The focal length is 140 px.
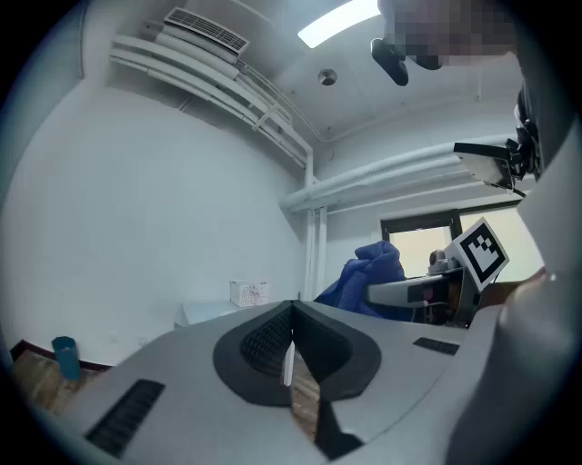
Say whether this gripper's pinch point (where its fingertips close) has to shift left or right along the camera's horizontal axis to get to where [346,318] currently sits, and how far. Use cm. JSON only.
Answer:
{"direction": "right", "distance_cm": 2.6}

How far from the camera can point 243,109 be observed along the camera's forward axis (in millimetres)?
1165

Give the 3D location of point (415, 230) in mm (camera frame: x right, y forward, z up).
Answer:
(1400, 1239, 35)

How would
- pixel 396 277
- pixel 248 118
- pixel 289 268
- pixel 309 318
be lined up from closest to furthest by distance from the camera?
pixel 309 318
pixel 396 277
pixel 248 118
pixel 289 268

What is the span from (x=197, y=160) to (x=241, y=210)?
0.702 metres

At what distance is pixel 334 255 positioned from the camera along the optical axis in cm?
171.1

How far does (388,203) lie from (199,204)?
2028mm

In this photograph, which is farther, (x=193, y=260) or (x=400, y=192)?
(x=400, y=192)

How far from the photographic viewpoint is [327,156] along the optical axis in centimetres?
187.4

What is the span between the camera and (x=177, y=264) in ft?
3.146

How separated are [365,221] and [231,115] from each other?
222.4 centimetres

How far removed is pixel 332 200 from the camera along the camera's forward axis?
1563 mm

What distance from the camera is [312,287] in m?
1.625

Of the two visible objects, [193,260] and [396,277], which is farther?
[193,260]

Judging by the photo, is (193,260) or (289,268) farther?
(289,268)

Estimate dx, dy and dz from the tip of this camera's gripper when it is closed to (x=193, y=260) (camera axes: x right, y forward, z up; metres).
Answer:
(-0.874, 0.949, -0.186)

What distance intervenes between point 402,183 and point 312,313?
5.006 ft

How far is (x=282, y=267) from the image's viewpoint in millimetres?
1800

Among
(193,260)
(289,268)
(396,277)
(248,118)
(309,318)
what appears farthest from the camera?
(289,268)

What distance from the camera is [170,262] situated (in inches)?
36.18

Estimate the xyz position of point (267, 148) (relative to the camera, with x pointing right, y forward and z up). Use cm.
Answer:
(-34.2, 183.4, 126.3)

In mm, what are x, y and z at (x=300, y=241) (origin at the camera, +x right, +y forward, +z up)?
(150, 2124, -122)

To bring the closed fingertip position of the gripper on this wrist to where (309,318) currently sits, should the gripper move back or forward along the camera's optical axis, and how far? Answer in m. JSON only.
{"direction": "back", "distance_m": 0.028}

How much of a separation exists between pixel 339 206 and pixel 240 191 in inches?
50.62

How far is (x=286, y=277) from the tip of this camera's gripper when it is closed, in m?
1.808

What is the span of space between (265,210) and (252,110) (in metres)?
1.238

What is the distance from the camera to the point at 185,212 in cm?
104.5
